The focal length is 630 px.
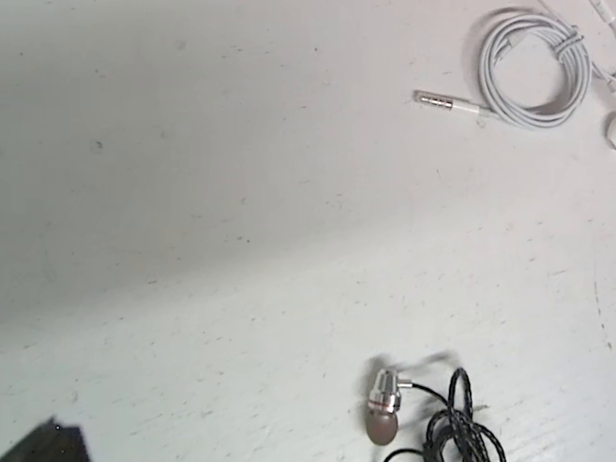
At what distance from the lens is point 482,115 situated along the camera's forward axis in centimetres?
26.3

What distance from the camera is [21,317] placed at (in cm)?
22.9

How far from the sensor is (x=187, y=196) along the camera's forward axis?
0.240m

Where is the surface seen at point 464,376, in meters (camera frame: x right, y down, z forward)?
(0.062, 0.051, 0.256)

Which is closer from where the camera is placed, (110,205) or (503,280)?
(110,205)

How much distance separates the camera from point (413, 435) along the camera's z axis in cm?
25.5

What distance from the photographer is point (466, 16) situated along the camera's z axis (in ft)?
0.873

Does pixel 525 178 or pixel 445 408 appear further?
pixel 525 178

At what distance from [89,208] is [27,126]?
34 mm

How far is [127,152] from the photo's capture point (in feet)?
0.776

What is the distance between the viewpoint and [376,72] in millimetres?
257

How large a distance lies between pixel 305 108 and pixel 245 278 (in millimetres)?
65

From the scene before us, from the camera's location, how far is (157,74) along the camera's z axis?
0.239 meters

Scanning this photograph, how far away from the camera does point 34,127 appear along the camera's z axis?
230 mm

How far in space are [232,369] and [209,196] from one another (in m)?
0.058

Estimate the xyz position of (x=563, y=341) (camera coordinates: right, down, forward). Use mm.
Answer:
(109, 42, 269)

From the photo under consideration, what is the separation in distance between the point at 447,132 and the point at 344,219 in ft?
0.188

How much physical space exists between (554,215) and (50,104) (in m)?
0.206

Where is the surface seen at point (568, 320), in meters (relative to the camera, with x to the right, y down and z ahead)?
(0.112, 0.034, 0.270)

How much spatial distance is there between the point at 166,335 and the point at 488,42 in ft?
0.555

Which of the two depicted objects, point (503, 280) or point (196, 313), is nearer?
point (196, 313)
